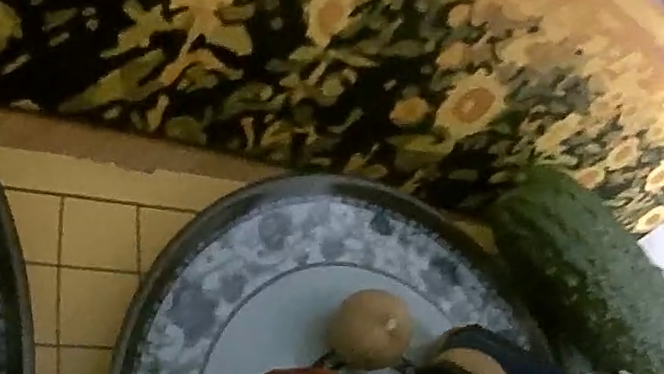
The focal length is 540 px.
range to the small brown round fruit near x=368, y=332 ... 16 cm
distance camera to the blue patterned ceramic plate near x=241, y=296 ... 16 cm
